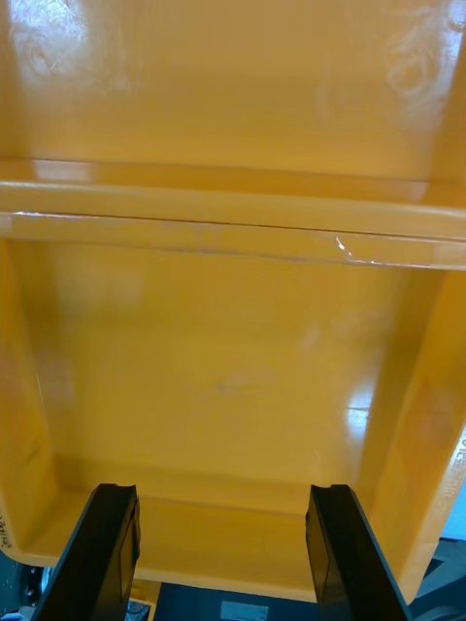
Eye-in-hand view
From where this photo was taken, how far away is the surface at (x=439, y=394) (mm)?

roughly 258 mm

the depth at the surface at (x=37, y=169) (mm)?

roughly 217 mm

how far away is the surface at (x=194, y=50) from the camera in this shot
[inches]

roughly 8.4 in

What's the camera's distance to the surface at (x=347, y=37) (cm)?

roughly 20.5 cm

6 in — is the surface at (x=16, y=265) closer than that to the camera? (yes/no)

no

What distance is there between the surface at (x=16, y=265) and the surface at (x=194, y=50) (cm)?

roughly 18.9 cm

